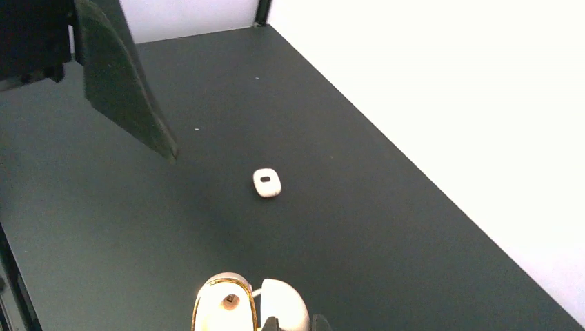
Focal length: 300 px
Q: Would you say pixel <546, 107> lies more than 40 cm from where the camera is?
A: Yes.
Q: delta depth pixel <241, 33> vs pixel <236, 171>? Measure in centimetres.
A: 27.3 cm.
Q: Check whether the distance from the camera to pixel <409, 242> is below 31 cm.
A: No.
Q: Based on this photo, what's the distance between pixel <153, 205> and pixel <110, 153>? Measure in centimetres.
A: 12.3 cm.
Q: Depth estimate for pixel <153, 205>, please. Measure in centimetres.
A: 46.4 cm.
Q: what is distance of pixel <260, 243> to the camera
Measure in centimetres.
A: 47.7 cm.
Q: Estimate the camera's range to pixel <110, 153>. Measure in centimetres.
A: 49.4 cm.
